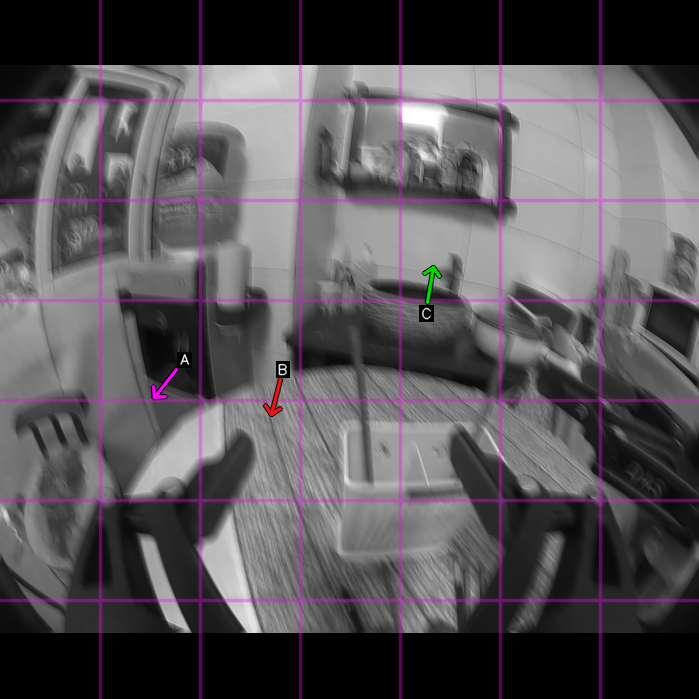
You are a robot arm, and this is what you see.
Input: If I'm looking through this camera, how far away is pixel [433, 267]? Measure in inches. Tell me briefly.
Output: It's 42.0 in away.
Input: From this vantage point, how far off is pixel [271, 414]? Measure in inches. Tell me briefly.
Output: Roughly 18.1 in from the viewpoint.
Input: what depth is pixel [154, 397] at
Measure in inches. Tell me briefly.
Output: About 30.1 in from the camera.
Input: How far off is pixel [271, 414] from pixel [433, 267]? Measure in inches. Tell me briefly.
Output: Roughly 36.5 in in a straight line.
